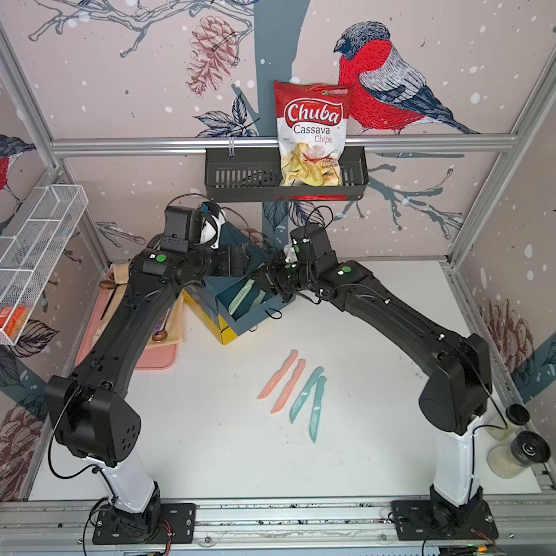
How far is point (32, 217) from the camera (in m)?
0.838
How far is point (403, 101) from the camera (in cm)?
90.4
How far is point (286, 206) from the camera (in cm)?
115.3
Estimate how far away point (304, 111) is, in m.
0.831
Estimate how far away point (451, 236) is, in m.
1.233
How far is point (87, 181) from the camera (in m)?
1.051
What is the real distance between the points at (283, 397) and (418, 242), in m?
0.718
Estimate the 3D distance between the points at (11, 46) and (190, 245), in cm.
63.1
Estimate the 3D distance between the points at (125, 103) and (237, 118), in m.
0.275
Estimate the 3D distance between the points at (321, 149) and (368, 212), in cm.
38.8
